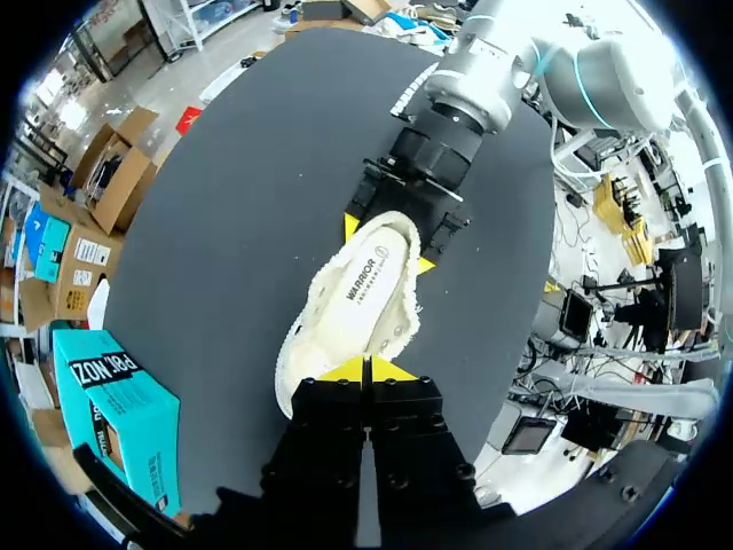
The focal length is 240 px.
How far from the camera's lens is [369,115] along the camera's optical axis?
333mm

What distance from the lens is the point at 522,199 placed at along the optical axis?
1.117ft

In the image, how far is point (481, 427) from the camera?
0.915 ft

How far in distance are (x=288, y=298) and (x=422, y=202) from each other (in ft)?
0.70

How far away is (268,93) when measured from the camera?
1.075 ft

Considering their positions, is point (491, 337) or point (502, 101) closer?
point (502, 101)

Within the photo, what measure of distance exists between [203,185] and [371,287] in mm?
296

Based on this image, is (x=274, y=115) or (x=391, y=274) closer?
(x=391, y=274)

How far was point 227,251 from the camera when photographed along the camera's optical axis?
0.922 ft

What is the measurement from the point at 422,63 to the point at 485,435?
717 millimetres

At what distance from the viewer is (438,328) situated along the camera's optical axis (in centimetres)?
29.5

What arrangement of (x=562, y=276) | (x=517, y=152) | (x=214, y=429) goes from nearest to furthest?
(x=214, y=429)
(x=517, y=152)
(x=562, y=276)

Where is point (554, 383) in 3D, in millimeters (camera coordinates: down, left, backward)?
(531, -860, -777)

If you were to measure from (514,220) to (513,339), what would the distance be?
18.6 cm

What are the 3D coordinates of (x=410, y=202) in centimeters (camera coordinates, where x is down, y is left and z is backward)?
(-8.9, -5.6, -31.5)

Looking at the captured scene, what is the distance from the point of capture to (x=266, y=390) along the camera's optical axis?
26.0cm

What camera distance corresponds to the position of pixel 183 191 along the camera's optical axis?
28.6 centimetres

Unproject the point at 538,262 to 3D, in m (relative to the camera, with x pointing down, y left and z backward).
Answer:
(-0.009, -0.278, -0.327)

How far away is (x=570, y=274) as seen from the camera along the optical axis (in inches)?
47.63

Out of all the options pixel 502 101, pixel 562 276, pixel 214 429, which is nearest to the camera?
pixel 502 101

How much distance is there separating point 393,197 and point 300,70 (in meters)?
0.34

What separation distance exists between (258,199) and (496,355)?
398 millimetres

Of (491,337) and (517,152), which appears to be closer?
(491,337)
